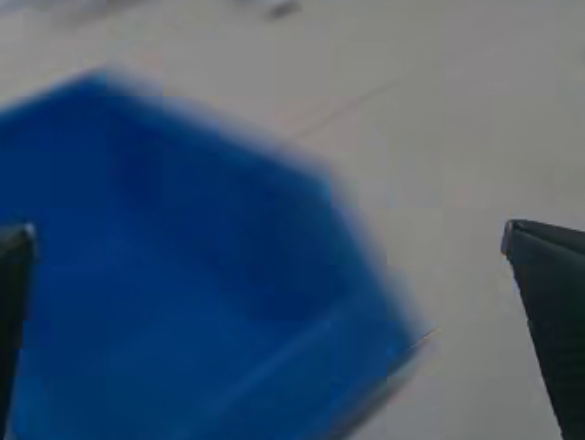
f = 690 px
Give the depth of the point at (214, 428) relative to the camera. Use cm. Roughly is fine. Somewhere near 19 cm.
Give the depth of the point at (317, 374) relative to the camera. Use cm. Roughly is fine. Somewhere near 21 cm.
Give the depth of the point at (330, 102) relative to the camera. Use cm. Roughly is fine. Somewhere near 46 cm.
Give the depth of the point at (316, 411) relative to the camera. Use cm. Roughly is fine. Somewhere near 21 cm.
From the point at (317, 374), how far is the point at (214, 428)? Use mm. My estimate is 38 mm.
